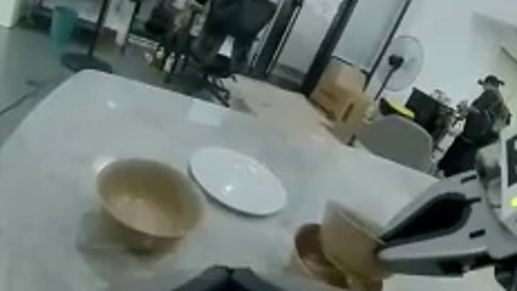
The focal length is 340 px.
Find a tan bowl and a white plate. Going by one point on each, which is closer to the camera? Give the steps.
Tan bowl: pixel (144, 200), depth ≈ 37.3 cm
White plate: pixel (236, 182), depth ≈ 49.7 cm
Comparison: 37.3 < 49.7
Answer: tan bowl
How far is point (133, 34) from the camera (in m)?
3.67
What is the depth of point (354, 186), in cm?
66.7
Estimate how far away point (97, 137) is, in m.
0.47
